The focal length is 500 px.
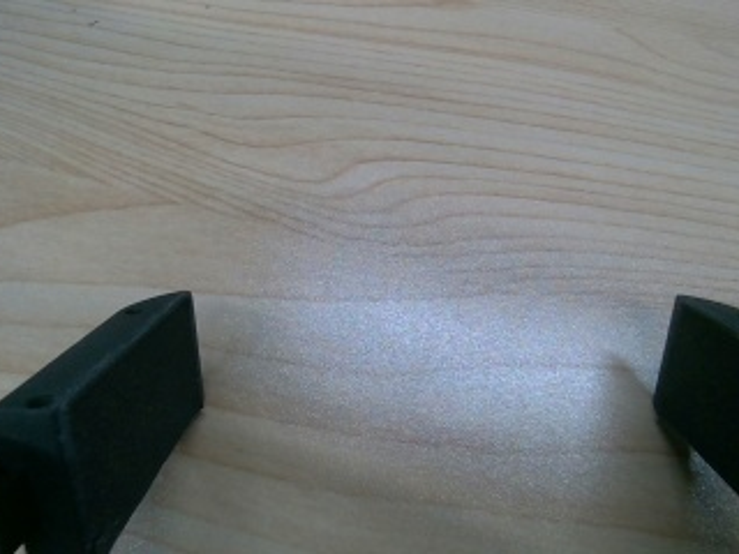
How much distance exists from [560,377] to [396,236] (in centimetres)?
3.7

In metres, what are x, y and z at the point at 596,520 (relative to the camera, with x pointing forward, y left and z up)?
(0.070, -0.032, -0.034)

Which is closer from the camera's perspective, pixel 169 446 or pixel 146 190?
pixel 169 446

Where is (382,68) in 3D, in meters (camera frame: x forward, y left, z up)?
(0.111, -0.003, 0.047)

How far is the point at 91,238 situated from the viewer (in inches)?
3.53

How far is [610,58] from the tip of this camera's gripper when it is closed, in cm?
7.4

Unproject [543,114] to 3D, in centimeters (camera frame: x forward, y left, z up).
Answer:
(10.6, -3.7, 3.5)

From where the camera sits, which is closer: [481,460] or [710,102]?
[481,460]

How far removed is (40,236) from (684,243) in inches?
4.60

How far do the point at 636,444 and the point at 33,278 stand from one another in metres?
0.101

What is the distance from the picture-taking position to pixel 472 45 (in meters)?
0.116

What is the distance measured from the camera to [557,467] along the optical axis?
73 millimetres

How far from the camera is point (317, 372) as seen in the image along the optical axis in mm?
79

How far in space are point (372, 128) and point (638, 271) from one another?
5.8cm

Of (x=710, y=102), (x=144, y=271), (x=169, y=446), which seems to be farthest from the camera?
(x=710, y=102)

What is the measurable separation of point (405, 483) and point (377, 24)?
0.332 feet

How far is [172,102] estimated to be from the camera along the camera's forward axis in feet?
0.346

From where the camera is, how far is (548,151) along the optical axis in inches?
3.98

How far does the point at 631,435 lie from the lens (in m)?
0.075

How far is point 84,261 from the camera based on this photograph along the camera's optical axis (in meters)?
0.087

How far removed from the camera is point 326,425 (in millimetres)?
75

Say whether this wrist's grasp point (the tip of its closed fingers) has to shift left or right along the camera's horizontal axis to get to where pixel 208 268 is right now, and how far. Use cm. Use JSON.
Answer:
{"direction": "left", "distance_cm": 3.9}

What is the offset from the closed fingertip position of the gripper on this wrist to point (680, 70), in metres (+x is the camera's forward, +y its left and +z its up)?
(0.002, -0.061, 0.056)

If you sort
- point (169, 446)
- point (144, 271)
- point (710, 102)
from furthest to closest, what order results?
point (710, 102), point (144, 271), point (169, 446)

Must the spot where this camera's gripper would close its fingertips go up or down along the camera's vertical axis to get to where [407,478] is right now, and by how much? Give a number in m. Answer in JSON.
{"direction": "down", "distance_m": 0.020}

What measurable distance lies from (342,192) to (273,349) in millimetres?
33

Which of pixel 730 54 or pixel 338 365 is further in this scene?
pixel 730 54
